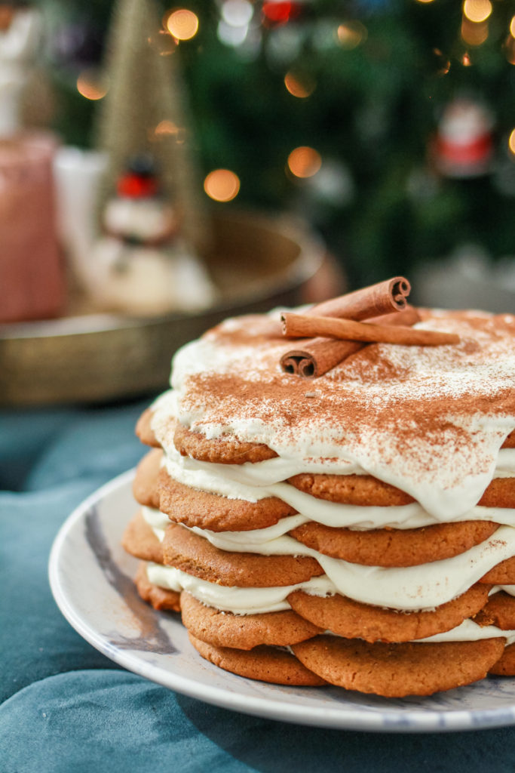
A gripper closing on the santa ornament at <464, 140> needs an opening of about 48 mm.
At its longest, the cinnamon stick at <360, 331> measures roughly 69 mm.
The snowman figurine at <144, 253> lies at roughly 809 mm from the camera.
